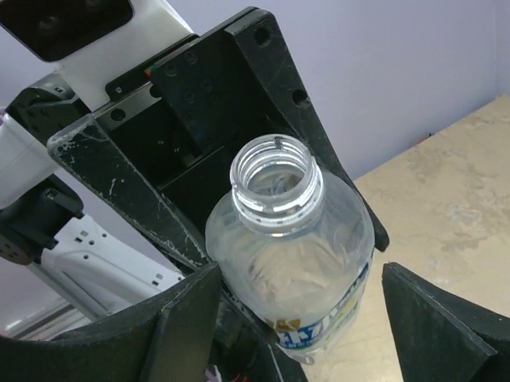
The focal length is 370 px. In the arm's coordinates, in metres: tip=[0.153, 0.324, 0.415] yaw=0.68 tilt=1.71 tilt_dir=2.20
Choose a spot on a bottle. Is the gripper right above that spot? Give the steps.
Bottle: at (290, 233)
Where the gripper would land: (302, 272)
Error right in the image: about 0.005 m, ignoring height (the point only appears left of the landing spot because of the viewpoint)
Error up in the image: about -0.008 m, ignoring height (the point only appears above the landing spot because of the viewpoint)
Image right, in the arm's axes = (cos(yaw), sin(yaw)) = (cos(0.68), sin(0.68)) = (0.778, 0.629)
Image up, in the arm's axes = (-sin(yaw), cos(yaw)) = (-0.629, 0.778)
Move = error right * image right + error up * image up = 0.005 * (0.778, 0.629) + (-0.008) * (-0.629, 0.778) = (0.009, -0.003) m
New position = tip + move = (0.153, 0.324) + (0.009, -0.003) = (0.162, 0.321) m
Distance to move = sqrt(0.009^2 + (-0.003)^2) = 0.009 m
Lined up (within 0.02 m)? 0.009 < 0.02, so yes
